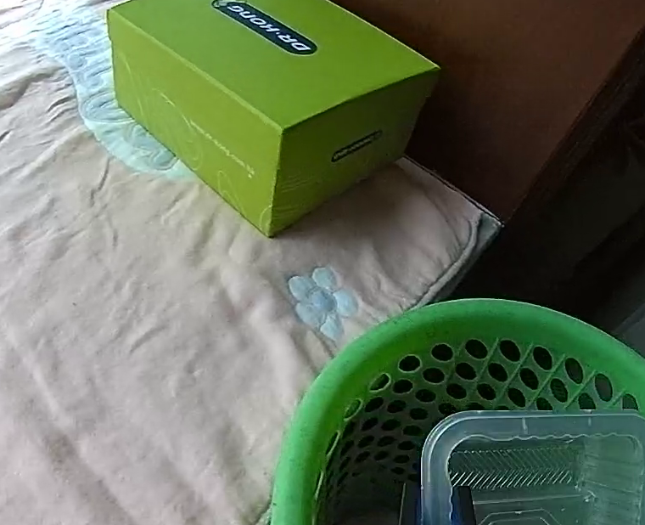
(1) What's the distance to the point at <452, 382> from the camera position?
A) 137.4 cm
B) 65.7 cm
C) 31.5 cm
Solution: C
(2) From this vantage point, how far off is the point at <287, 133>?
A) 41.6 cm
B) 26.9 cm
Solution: B
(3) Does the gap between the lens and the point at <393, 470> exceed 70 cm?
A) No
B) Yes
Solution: A
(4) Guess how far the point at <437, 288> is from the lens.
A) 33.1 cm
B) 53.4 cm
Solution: A
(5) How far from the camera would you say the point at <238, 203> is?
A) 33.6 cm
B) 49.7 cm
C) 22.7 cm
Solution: A
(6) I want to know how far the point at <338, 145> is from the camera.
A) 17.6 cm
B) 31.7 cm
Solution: B
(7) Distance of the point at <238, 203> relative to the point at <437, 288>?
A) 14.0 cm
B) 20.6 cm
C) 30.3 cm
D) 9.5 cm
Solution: A
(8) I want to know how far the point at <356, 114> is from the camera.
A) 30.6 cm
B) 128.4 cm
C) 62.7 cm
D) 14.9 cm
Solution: A
